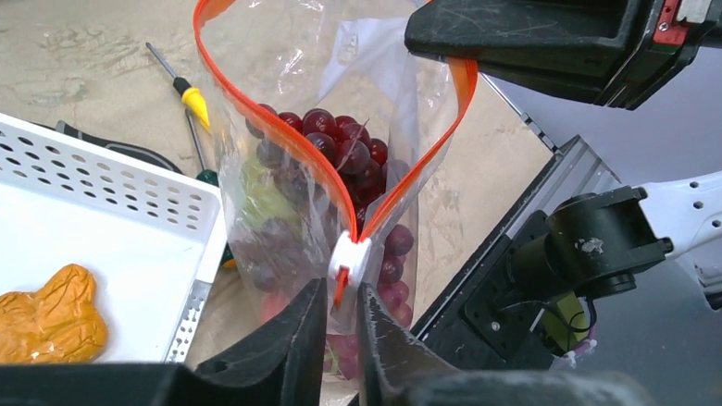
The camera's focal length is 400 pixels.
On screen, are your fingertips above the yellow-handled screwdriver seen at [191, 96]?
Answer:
No.
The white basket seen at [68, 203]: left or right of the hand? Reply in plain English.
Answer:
Going by the photo, left.
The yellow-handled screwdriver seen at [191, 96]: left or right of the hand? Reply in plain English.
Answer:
Going by the photo, left.
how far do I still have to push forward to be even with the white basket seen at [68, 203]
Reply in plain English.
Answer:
About 13.0 cm.
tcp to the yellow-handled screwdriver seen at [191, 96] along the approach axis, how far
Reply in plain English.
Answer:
It's 25.4 cm.
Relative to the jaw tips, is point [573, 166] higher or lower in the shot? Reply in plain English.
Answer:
In the shot, point [573, 166] appears higher than the jaw tips.
